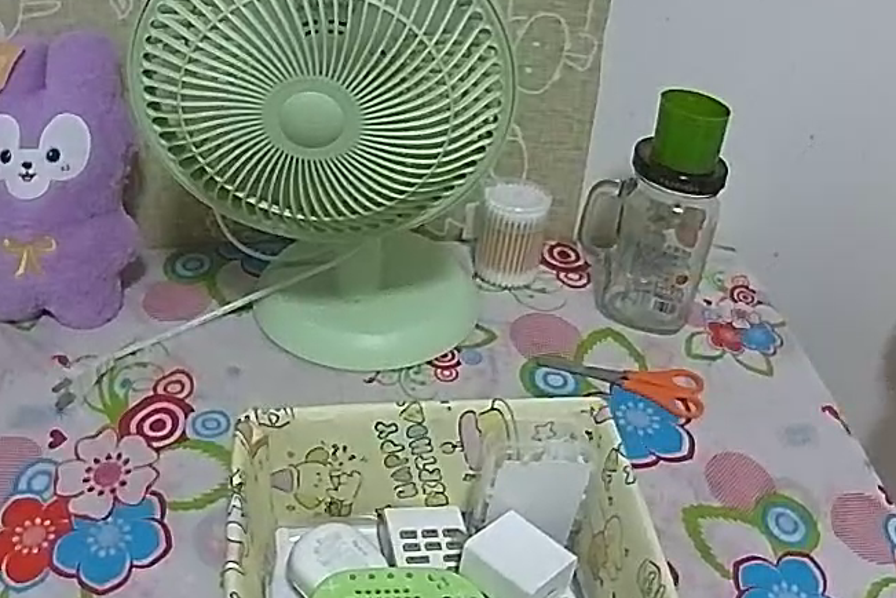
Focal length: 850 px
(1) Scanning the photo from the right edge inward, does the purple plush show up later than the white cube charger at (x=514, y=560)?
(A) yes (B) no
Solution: (A)
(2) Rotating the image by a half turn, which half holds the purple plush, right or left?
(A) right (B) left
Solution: (A)
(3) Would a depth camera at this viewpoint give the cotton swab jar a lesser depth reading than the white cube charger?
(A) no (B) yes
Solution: (A)
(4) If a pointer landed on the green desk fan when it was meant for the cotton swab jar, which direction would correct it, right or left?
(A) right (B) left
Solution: (A)
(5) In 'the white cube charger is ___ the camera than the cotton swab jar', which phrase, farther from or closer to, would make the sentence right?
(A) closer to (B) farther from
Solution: (A)
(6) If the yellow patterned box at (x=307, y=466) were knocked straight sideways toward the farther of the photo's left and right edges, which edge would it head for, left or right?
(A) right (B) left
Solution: (A)
